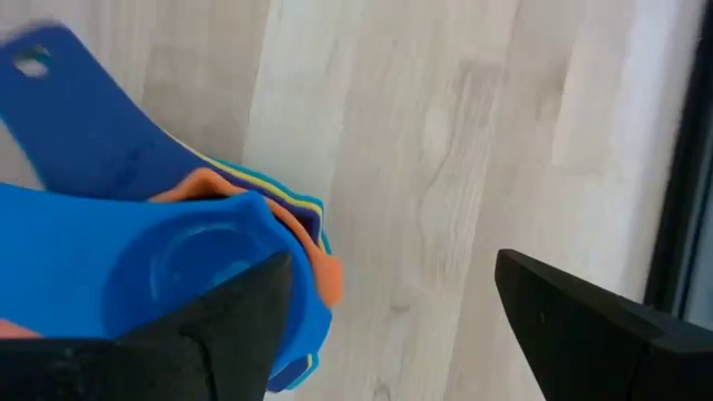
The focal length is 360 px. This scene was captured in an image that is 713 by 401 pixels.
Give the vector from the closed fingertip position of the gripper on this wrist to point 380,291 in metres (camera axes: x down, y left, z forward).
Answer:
(0.030, -0.002, 0.090)

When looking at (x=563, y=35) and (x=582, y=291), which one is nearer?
(x=582, y=291)

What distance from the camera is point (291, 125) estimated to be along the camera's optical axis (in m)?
0.179

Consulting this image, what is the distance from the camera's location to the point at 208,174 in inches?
4.31

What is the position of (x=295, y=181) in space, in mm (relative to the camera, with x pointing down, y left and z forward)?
(-11, 31, 181)

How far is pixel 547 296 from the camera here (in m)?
0.081

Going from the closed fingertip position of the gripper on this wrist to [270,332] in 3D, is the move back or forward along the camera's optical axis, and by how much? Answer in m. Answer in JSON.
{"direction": "back", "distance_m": 0.022}

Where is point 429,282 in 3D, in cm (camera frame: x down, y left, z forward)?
(4.5, -4.1, 20.8)

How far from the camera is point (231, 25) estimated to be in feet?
0.549

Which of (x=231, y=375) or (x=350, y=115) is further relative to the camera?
(x=350, y=115)

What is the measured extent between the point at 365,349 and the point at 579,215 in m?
0.165

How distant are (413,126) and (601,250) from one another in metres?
0.163

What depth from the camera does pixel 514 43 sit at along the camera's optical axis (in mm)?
216

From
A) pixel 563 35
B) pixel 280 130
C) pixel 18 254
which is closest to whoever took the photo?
pixel 18 254

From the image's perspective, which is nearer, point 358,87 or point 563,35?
point 358,87

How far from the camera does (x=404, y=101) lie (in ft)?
0.646

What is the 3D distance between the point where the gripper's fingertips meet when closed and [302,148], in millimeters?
94

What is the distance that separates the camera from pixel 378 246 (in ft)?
0.647

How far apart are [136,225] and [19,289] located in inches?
1.31

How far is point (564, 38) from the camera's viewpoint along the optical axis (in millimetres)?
227

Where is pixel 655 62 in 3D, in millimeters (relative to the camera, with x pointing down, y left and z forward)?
(-99, -209, 253)

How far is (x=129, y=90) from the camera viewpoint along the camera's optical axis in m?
0.156

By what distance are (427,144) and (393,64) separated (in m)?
0.047

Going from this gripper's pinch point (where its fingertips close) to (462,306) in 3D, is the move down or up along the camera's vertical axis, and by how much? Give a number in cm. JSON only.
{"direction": "down", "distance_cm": 4.3}

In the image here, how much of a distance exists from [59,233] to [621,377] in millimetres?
133

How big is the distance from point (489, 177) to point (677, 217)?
16.3cm

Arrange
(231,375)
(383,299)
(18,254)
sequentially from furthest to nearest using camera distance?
(383,299), (18,254), (231,375)
